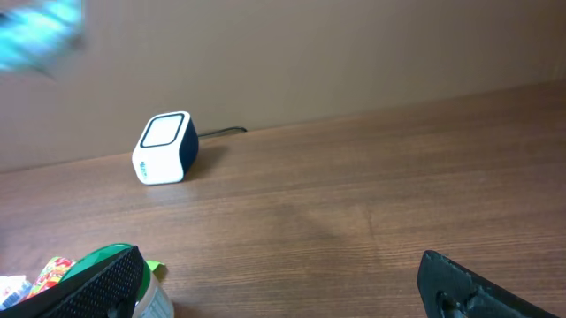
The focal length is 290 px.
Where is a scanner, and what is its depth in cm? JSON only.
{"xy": [165, 147], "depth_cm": 48.5}
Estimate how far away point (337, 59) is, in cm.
54.9
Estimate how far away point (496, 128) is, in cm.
44.8
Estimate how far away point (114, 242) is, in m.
0.389
